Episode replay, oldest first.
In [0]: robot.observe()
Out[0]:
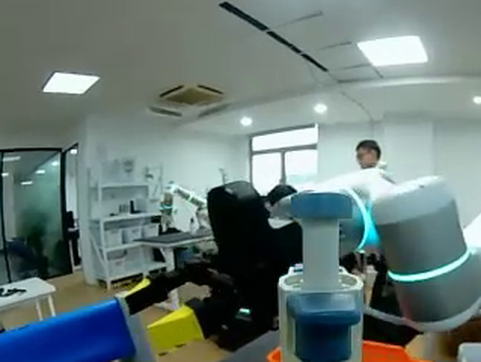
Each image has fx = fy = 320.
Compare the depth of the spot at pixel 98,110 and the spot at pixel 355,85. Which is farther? spot at pixel 98,110
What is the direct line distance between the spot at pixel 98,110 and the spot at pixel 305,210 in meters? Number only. 5.06
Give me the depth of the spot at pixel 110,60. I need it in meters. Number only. 2.99
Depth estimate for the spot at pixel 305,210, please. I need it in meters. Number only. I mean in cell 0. 0.09
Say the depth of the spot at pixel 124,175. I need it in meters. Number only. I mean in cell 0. 4.75
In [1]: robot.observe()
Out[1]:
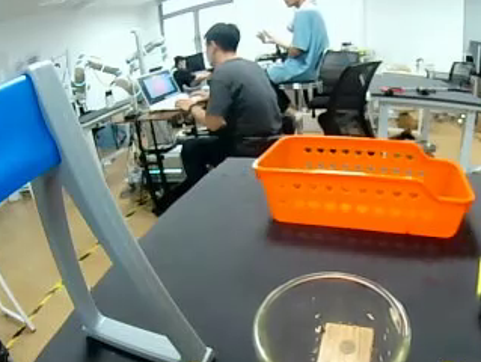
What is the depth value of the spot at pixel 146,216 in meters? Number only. 2.33
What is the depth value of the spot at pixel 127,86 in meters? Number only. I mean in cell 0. 3.78
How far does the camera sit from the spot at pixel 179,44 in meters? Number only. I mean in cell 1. 6.00
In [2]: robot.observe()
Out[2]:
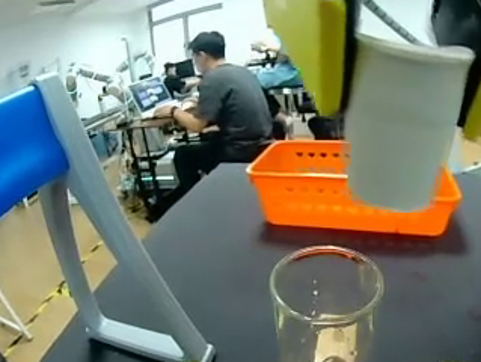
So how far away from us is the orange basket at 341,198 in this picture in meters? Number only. 0.40
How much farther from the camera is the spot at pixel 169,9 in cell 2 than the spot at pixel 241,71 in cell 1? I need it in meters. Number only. 4.02
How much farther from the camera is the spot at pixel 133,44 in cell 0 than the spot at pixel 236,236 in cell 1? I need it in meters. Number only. 2.30
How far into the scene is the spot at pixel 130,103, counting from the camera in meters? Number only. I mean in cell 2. 2.63
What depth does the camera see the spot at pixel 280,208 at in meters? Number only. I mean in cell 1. 0.44
